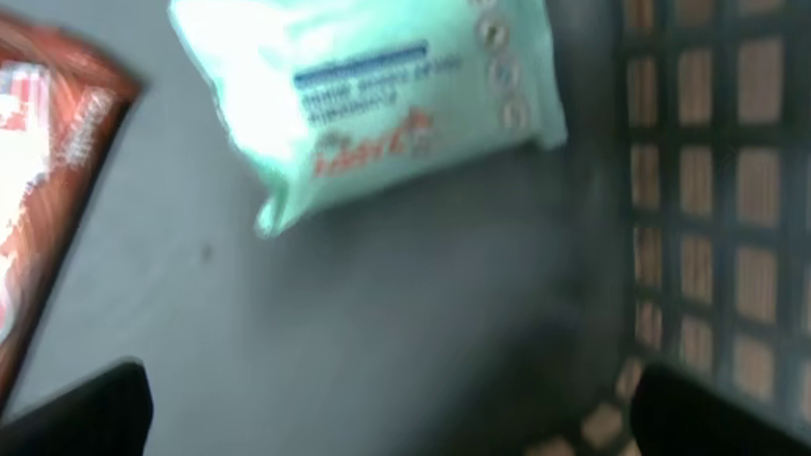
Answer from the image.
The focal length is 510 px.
> Which way must you shift to be aligned with the red packet at (29, 98): left or right? Answer in a sentence.
Pretty sure it's left.
> After a 40 millimeters push forward along its pointing axis, is the end effector still shy of the red packet at (29, 98)? (Y/N)
Y.
